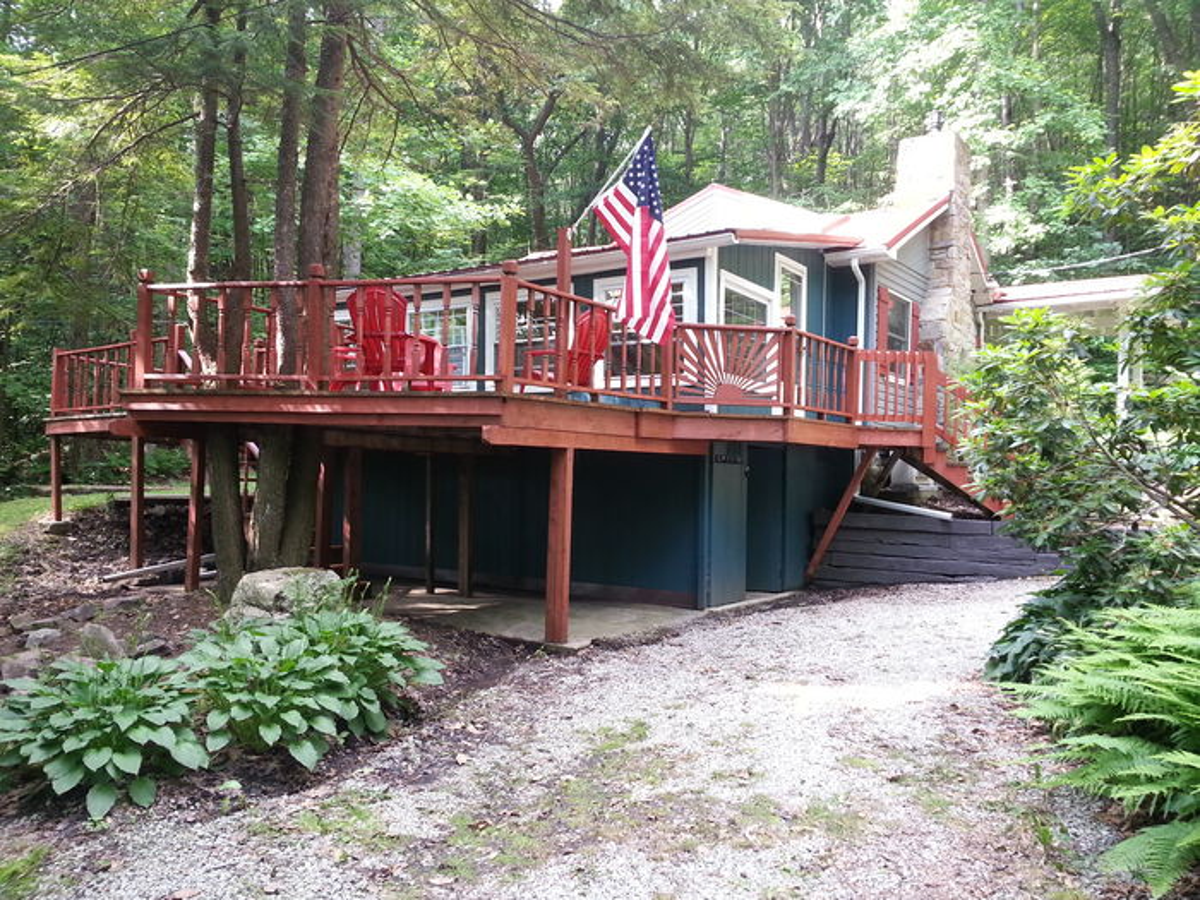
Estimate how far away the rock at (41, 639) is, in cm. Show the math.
Edge pixels: (24, 643), (61, 633)
True span ≈ 29.4 cm
Apparent span = √((61 − 24)² + (643 − 633)²) = 38 px
Focal length ≈ 840 px
Depth = focal length × true span ÷ apparent span = 840 × 29.4 ÷ 38 = 649.9 cm
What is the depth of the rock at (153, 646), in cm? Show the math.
Edge pixels: (135, 650), (170, 648)
True span ≈ 24.4 cm
Apparent span = √((170 − 135)² + (650 − 648)²) = 35 px
Depth = focal length × true span ÷ apparent span = 840 × 24.4 ÷ 35 = 585.6 cm
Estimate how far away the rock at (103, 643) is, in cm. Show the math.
Edge pixels: (79, 646), (123, 646)
True span ≈ 27.0 cm
Apparent span = 123 − 79 = 44 px
Depth = focal length × true span ÷ apparent span = 840 × 27.0 ÷ 44 = 515.5 cm
